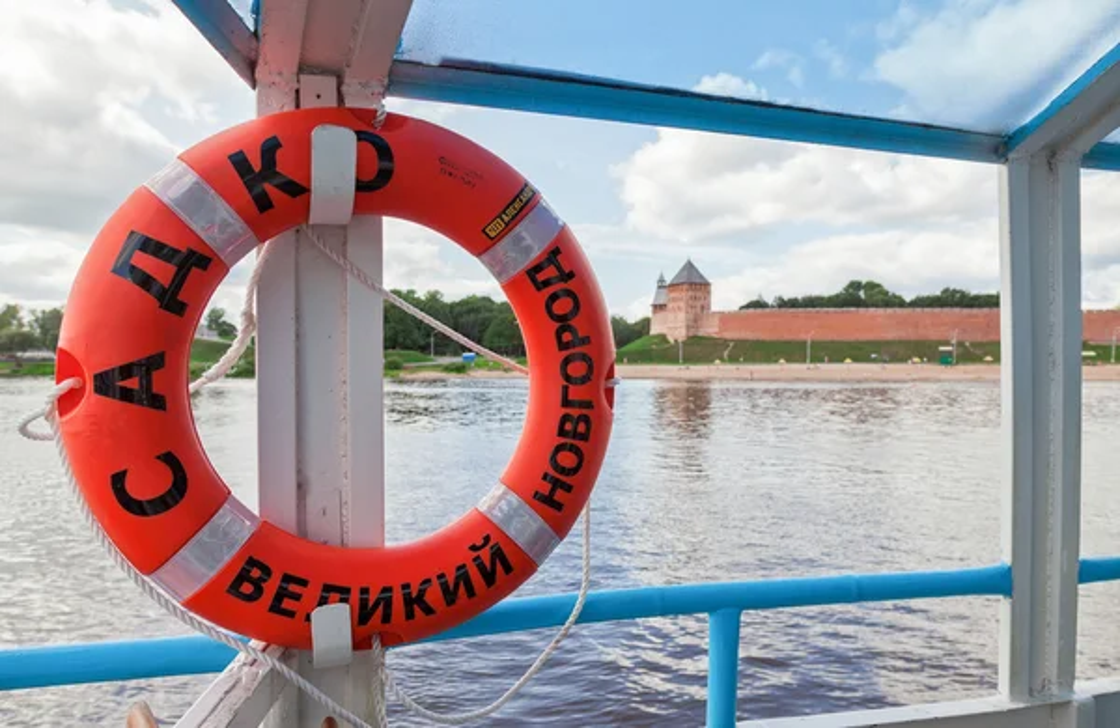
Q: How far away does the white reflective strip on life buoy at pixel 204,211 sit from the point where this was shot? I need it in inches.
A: Looks like 59.7in.
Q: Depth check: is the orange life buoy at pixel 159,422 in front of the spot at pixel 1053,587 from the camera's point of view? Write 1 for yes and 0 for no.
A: 1
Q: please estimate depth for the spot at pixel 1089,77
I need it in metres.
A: Looks like 2.008m.
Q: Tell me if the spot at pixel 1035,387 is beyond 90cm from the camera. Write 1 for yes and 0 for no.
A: 1
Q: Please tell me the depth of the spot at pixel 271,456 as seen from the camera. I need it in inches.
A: 65.3in from the camera.
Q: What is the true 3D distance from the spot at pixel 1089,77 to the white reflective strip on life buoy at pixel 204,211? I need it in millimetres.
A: Roughly 1443mm in a straight line.
